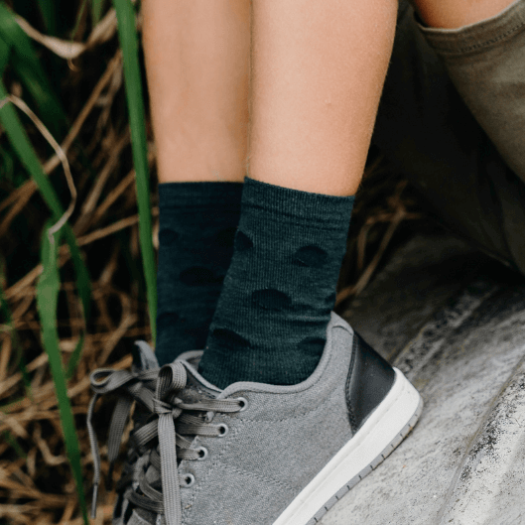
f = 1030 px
Calculate the distance from the gray shoelace near (157, 435) to the dark teal crew sock near (278, 287). Use centimetres.

~10.9 cm

